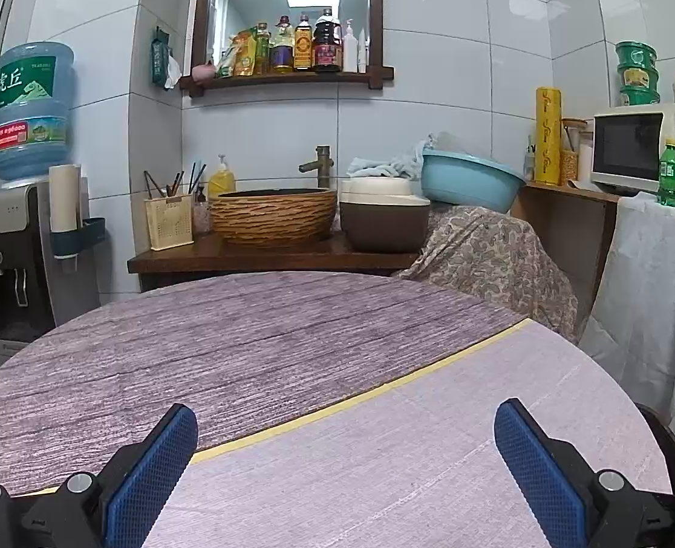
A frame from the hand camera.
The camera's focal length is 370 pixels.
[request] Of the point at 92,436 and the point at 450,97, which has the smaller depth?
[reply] The point at 92,436.
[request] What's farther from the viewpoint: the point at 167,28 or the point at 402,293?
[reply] The point at 167,28.
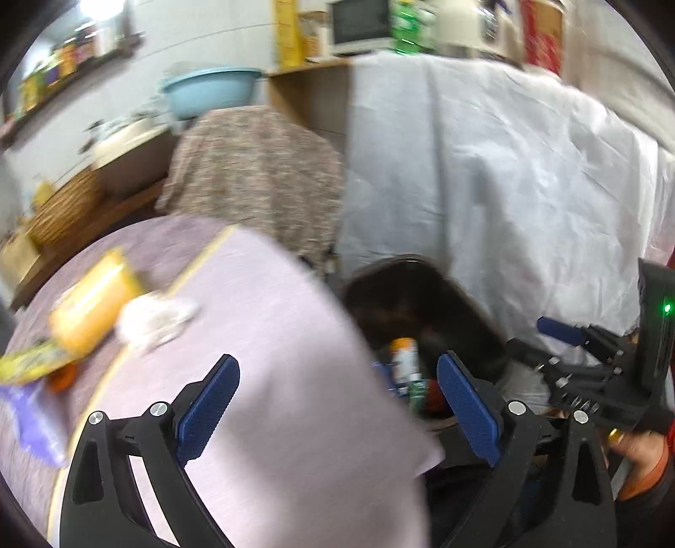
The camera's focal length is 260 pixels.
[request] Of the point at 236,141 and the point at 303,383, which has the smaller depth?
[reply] The point at 303,383.
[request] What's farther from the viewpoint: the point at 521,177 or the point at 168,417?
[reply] The point at 521,177.
